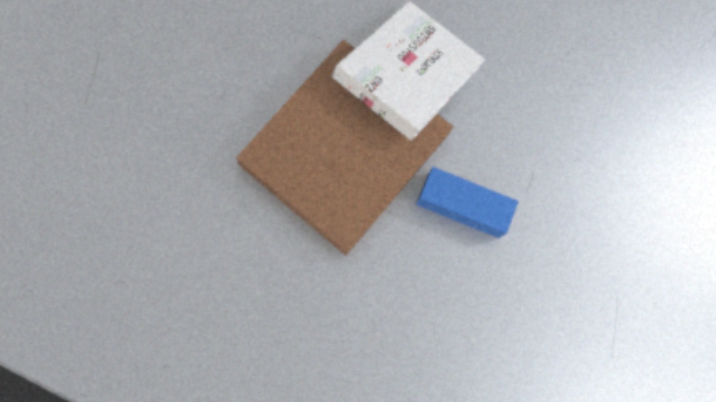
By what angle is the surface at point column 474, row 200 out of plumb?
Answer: 90°
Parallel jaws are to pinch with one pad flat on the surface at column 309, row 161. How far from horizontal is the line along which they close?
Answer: 90°
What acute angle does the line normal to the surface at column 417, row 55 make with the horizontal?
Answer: 66°
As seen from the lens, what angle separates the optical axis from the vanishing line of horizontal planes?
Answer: 78°
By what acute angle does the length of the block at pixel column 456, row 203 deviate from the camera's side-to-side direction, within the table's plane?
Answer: 22°
